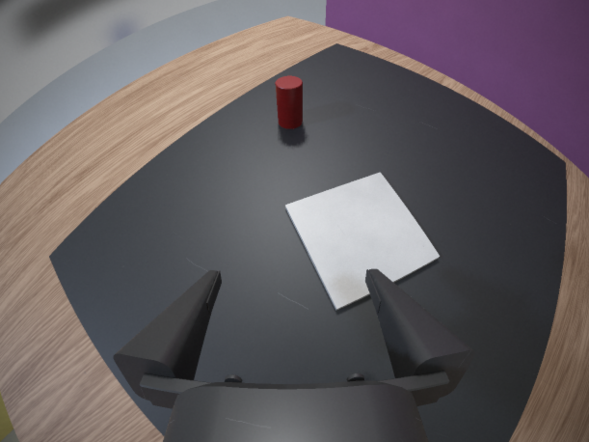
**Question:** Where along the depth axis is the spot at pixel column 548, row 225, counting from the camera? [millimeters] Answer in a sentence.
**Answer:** From where the picture was taken, the spot at pixel column 548, row 225 is about 229 mm away.

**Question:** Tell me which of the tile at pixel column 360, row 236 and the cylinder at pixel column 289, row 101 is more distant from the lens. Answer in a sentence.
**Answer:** From the camera's viewpoint, the farther of the tile at pixel column 360, row 236 and the cylinder at pixel column 289, row 101 is the cylinder.

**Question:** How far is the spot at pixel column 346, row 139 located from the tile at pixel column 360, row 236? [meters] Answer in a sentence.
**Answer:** The actual distance between the spot at pixel column 346, row 139 and the tile at pixel column 360, row 236 is close to 0.121 m.

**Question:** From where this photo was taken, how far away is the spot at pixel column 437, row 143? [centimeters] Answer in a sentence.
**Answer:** Relative to the camera, the spot at pixel column 437, row 143 sits at a depth of 29.1 cm.

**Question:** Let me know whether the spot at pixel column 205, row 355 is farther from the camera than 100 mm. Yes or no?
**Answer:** Yes

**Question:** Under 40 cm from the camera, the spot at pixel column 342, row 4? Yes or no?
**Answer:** No

